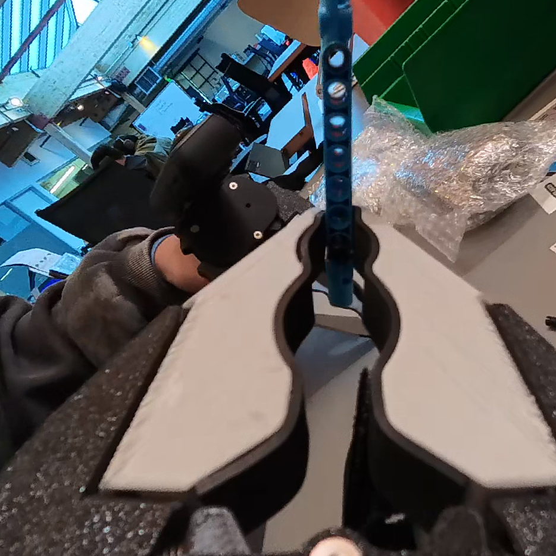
Query: What is the distance between the camera and the spot at pixel (216, 215)? Reply in plain English.
Result: The spot at pixel (216, 215) lies at roughly 0.348 metres from the camera.
Query: what is distance of the spot at pixel (459, 336) to the camera
Reply in plain English.
Result: The camera sees the spot at pixel (459, 336) at a depth of 0.084 metres.
Query: Work out how far the spot at pixel (461, 374) is from the camera's viewpoint. Reply in plain English.
Result: From the lens, the spot at pixel (461, 374) is about 0.076 metres away.
Query: How far back from the lens is the spot at pixel (250, 1)? Reply in plain English.
Result: Measured from the camera, the spot at pixel (250, 1) is 1.141 metres away.
Query: What is the depth value of the spot at pixel (201, 324)? Reply in plain English.
Result: In camera coordinates, the spot at pixel (201, 324) has a depth of 0.093 metres.
Query: what is distance of the spot at pixel (508, 259) to the camera
Reply in plain English.
Result: The depth of the spot at pixel (508, 259) is 0.285 metres.
Query: In three-dimensional space, how far apart are the spot at pixel (459, 336) and the spot at pixel (461, 374)? Reply in plain English.
Result: Measured in 3D, the distance from the spot at pixel (459, 336) to the spot at pixel (461, 374) is 0.009 metres.
Query: Can you estimate how far the spot at pixel (250, 1) is from the spot at pixel (507, 184)? Reply in plain English.
Result: The estimated distance from the spot at pixel (250, 1) to the spot at pixel (507, 184) is 1.060 metres.
